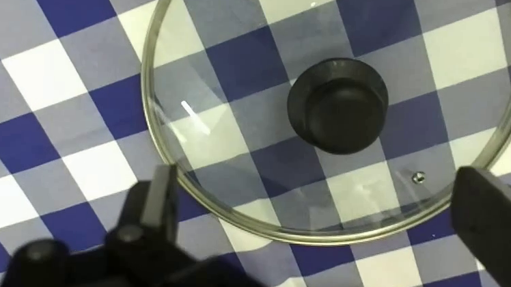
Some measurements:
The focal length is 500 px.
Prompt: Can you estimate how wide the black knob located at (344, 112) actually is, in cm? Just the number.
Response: 5.5

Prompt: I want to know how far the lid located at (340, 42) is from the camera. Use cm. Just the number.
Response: 31.4

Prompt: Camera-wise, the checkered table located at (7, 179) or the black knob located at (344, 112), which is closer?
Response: black knob

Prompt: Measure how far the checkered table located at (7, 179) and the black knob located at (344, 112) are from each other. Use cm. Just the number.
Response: 25.6

